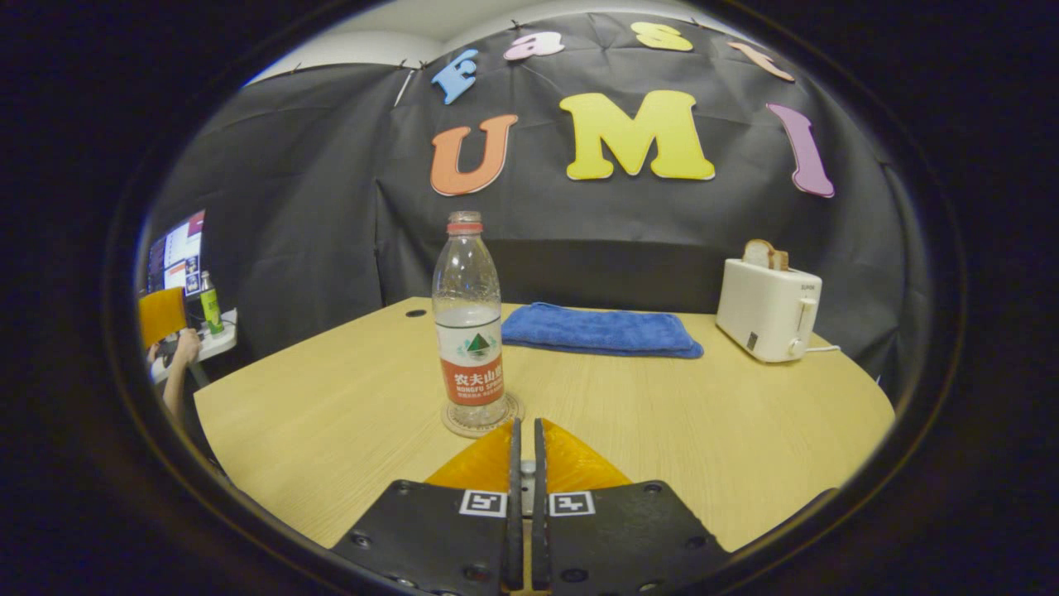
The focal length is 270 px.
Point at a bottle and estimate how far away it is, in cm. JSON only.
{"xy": [465, 295], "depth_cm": 21.8}
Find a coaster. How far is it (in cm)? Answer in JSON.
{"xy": [516, 410], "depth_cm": 29.4}
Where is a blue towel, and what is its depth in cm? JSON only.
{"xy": [542, 325], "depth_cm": 49.4}
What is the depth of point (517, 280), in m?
0.747
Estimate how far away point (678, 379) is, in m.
0.335
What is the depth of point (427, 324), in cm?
59.9
